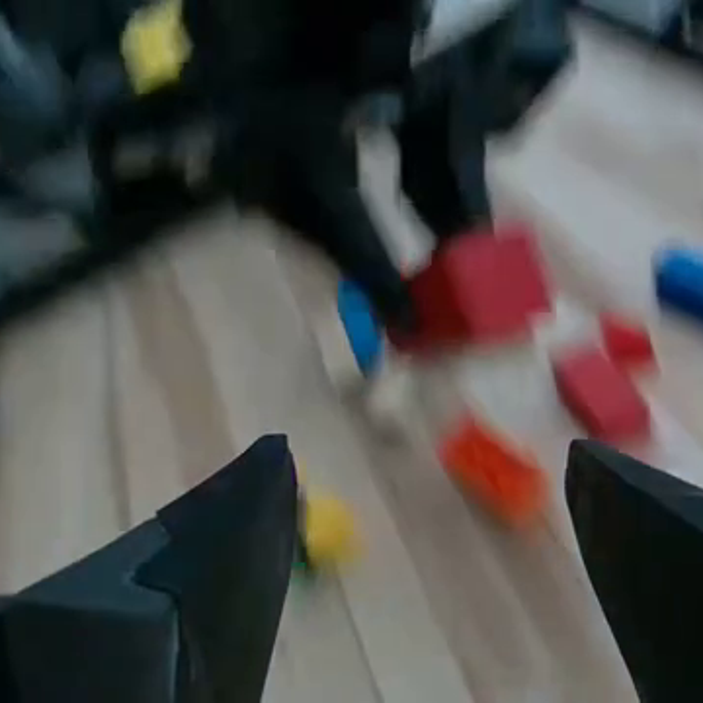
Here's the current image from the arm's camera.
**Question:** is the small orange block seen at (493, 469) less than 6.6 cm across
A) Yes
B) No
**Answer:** A

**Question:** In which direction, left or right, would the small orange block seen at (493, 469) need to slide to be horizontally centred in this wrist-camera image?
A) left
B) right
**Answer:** A

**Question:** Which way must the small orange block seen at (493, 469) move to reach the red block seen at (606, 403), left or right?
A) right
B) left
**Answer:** A

